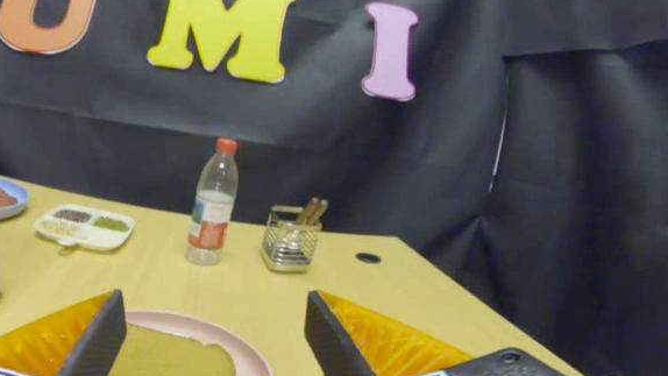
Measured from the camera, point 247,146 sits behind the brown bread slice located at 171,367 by 70 cm.
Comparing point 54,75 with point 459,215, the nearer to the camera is point 54,75.
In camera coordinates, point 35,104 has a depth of 68 cm.
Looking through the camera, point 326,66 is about 95 cm away.
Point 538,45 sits 95 cm from the camera.
